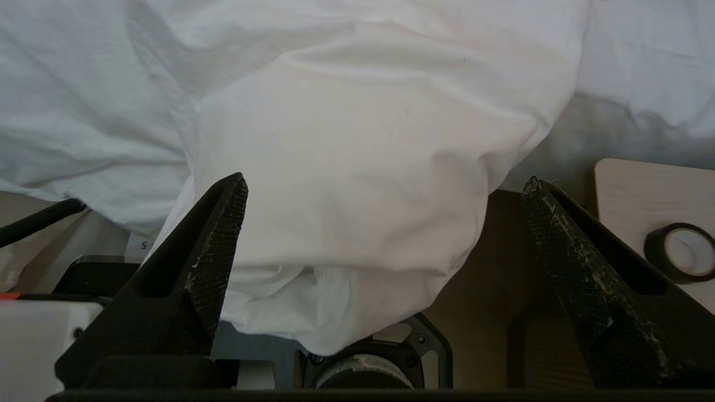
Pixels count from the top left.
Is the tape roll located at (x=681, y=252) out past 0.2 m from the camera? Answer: Yes.
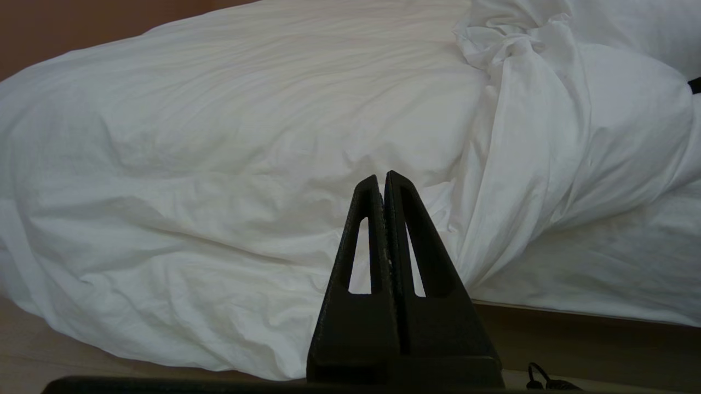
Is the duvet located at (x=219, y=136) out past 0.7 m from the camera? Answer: No.
